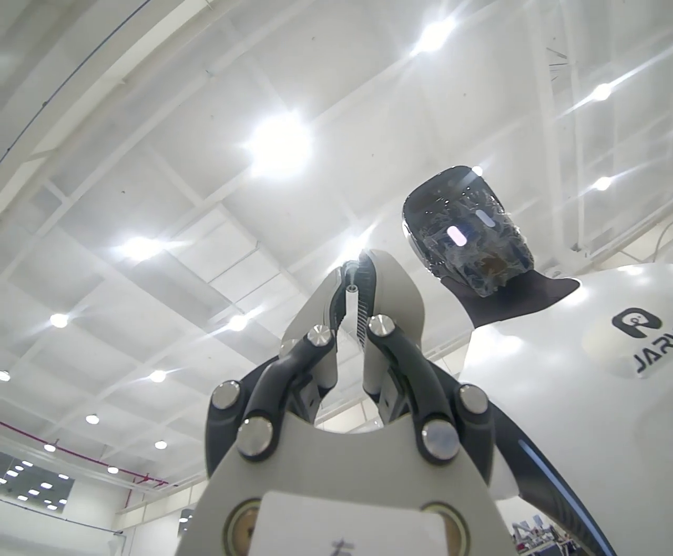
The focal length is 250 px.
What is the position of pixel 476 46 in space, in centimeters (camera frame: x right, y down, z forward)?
(156.1, -259.2, 292.9)

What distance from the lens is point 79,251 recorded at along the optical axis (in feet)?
12.118

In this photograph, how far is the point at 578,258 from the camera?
186.72 inches

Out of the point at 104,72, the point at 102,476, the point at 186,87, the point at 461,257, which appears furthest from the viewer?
the point at 102,476

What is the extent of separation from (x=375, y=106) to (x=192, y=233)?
133.75 inches

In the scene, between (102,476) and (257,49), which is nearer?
(257,49)

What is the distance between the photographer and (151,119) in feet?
11.682

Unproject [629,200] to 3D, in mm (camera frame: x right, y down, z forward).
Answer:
(4931, -1077, 4149)

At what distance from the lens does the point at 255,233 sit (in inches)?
165.37

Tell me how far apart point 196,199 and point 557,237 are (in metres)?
6.363

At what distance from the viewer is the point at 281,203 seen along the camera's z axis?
3993mm

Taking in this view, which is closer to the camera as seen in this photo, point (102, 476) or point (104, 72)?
point (104, 72)

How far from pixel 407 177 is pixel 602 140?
115.30 inches

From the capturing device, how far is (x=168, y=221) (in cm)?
428.8

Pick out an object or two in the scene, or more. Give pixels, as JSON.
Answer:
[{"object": "small silver pin", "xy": [352, 298]}]

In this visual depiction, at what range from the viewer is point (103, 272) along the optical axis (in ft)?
12.804

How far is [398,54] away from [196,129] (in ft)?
9.940

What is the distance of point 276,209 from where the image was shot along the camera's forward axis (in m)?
4.036
